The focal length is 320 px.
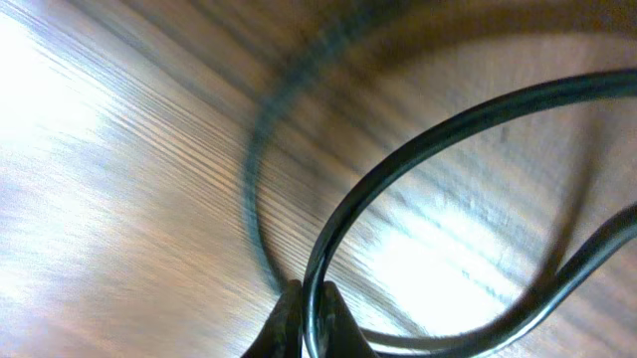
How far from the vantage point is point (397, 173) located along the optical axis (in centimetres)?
8.5

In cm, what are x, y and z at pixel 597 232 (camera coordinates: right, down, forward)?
(7.7, 1.5, 8.7)

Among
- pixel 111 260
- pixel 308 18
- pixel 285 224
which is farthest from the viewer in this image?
pixel 111 260

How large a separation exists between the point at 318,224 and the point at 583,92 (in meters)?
0.075

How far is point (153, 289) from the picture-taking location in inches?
5.35

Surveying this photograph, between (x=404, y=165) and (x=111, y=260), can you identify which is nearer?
(x=404, y=165)

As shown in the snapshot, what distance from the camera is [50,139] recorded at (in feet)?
0.352

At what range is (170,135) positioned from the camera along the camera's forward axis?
0.321 feet

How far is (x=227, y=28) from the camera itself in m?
0.080

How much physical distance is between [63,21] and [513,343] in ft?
0.564

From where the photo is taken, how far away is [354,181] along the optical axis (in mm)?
93

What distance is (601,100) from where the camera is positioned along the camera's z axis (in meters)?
0.072

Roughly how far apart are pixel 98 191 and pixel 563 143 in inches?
5.65

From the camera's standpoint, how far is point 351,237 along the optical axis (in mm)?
103

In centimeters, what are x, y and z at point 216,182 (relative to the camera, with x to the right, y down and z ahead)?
(-3.2, 0.1, 10.3)

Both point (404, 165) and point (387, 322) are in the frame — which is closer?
point (404, 165)

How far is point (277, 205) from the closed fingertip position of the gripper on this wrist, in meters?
0.030

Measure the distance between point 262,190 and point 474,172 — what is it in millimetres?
61

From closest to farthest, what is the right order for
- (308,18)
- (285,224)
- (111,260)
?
(308,18), (285,224), (111,260)

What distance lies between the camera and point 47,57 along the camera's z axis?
9.3 cm

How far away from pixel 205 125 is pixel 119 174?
0.131 feet

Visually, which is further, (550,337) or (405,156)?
(550,337)

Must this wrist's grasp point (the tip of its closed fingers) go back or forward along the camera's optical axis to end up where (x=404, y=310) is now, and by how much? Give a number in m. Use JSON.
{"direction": "forward", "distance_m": 0.019}

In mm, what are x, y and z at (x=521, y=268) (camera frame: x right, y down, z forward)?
(62, 27, 97)

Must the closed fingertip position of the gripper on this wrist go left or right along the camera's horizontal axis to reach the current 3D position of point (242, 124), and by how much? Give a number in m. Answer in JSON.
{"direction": "left", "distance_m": 0.021}

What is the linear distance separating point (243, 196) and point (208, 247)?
2.9cm

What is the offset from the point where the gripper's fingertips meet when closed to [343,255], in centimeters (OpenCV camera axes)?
(1.0, -0.9, 1.2)
